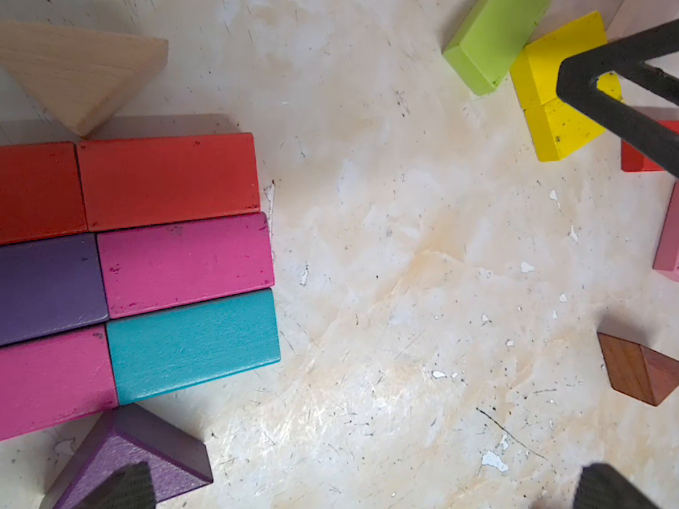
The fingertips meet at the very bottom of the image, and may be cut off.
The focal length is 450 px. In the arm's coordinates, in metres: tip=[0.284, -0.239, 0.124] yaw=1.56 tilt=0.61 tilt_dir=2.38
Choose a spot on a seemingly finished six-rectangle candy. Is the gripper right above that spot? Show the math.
Seemingly finished six-rectangle candy: at (71, 283)
Where the gripper would land: (257, 364)
Error right in the picture ~ -0.062 m
Error up in the picture ~ 0.034 m
Picture right, in the arm's axes = (cos(yaw), sin(yaw)) = (cos(1.56), sin(1.56)) = (0.011, 1.000)
Picture up, in the arm's axes = (-sin(yaw), cos(yaw)) = (-1.000, 0.011)
Move = error right * picture right + error up * picture up = -0.062 * (0.011, 1.000) + 0.034 * (-1.000, 0.011) = (-0.035, -0.062) m
Target = tip + move = (0.284, -0.239) + (-0.035, -0.062) = (0.249, -0.301) m
Length of the move = sqrt((-0.035)**2 + (-0.062)**2) = 0.071 m
Lined up (within 0.02 m)? 0.071 >= 0.02, so no
